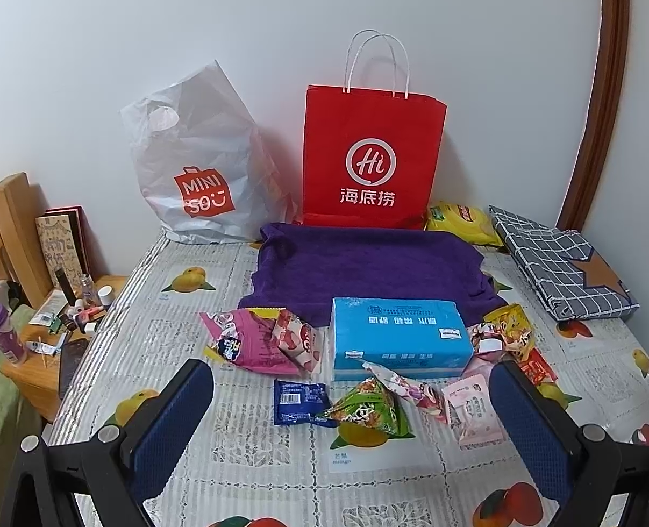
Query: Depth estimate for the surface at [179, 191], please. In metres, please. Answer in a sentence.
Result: Relative to the camera, the surface at [179, 191] sits at a depth of 0.524 metres.
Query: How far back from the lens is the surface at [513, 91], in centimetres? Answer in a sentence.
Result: The surface at [513, 91] is at a depth of 55.4 centimetres.
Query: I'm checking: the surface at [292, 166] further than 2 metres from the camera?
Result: Nope.
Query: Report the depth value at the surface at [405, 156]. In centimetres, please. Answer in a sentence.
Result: Seen from the camera, the surface at [405, 156] lies at a depth of 52.3 centimetres.
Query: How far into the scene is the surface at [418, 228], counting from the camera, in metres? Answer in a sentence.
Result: The depth of the surface at [418, 228] is 0.598 metres.
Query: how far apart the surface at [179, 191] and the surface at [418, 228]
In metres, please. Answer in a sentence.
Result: In the real scene, the surface at [179, 191] and the surface at [418, 228] are separated by 0.436 metres, point to point.
